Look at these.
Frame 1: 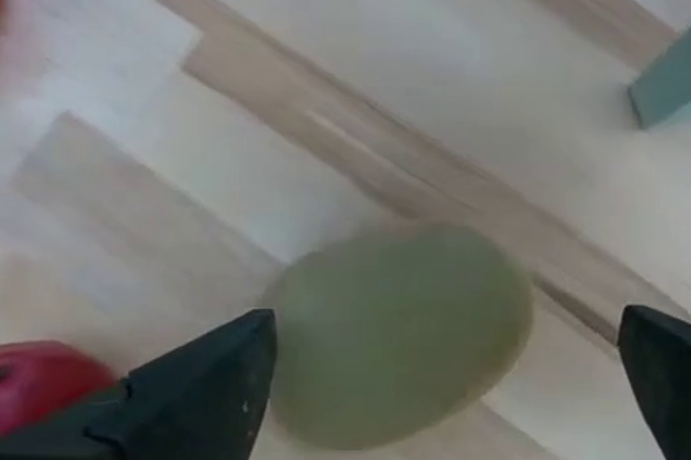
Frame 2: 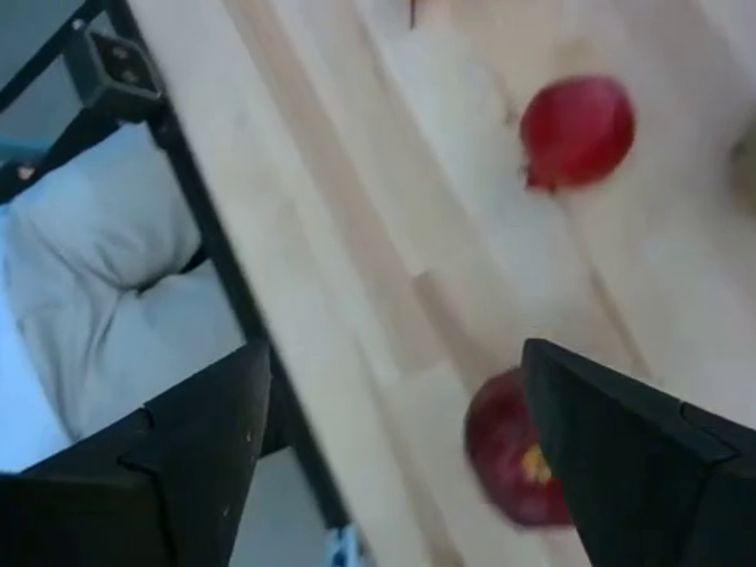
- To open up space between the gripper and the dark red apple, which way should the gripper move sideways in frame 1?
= right
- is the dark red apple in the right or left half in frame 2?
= right
